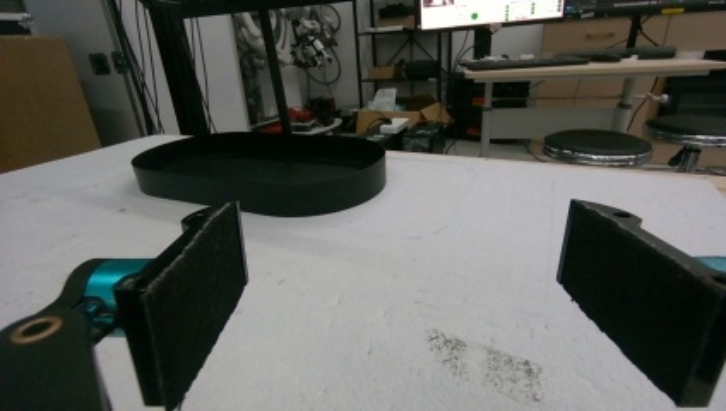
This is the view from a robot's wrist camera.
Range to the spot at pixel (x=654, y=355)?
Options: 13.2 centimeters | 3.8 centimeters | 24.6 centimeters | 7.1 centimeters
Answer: 7.1 centimeters
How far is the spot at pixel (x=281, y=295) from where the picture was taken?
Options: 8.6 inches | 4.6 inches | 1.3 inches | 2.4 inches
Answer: 8.6 inches
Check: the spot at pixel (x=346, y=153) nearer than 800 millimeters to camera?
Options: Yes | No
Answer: Yes
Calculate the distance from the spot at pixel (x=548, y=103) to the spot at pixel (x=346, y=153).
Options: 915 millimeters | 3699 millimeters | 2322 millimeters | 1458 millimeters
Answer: 2322 millimeters
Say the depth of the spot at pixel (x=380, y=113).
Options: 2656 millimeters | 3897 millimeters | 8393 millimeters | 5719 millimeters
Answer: 2656 millimeters
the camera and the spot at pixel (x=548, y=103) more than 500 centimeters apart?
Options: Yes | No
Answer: No
